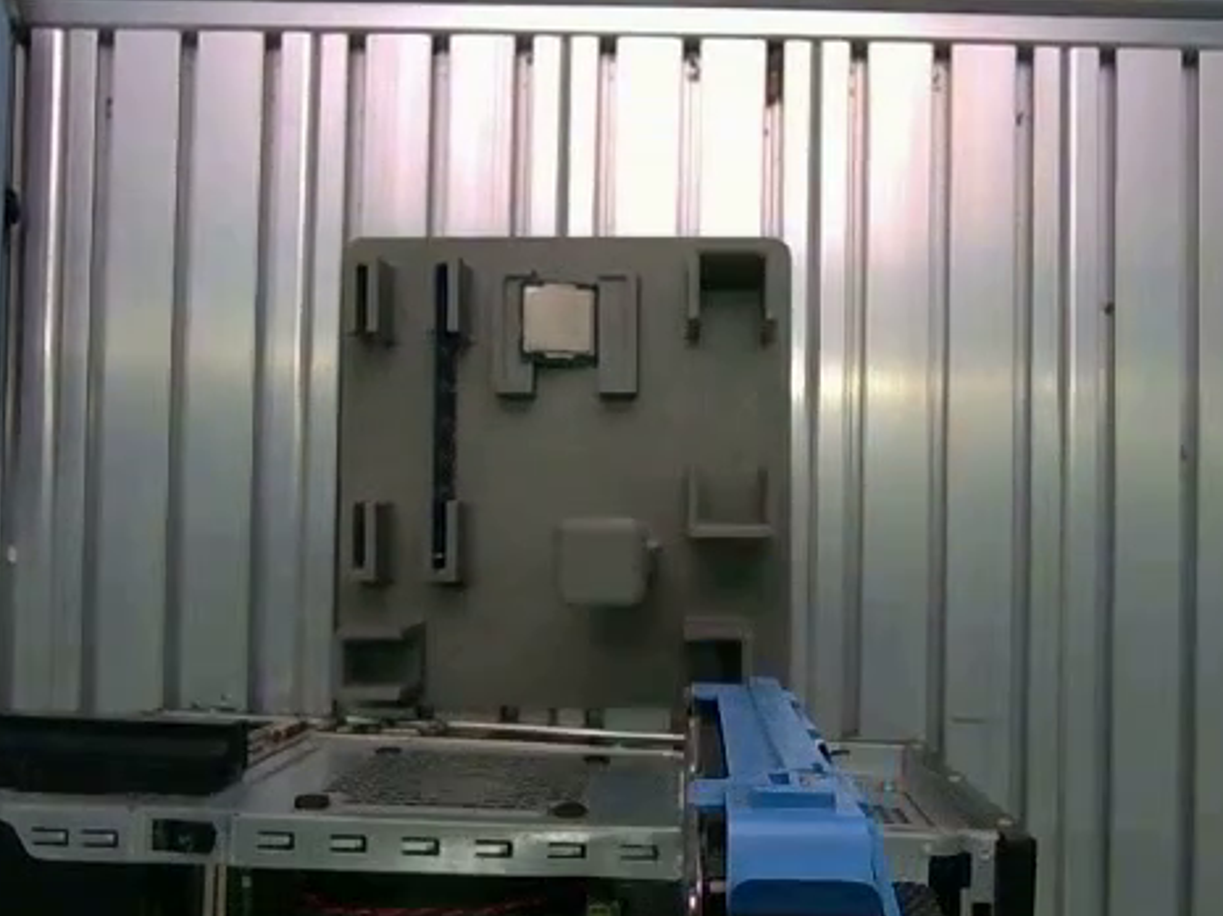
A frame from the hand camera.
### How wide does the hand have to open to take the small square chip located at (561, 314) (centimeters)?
Roughly 3.3 cm

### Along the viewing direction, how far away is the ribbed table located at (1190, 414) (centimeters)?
Roughly 49.8 cm

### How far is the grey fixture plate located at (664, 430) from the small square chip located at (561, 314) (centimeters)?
Roughly 7.0 cm

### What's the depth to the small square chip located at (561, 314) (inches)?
Roughly 18.7 in

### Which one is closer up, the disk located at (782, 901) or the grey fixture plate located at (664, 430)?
The disk

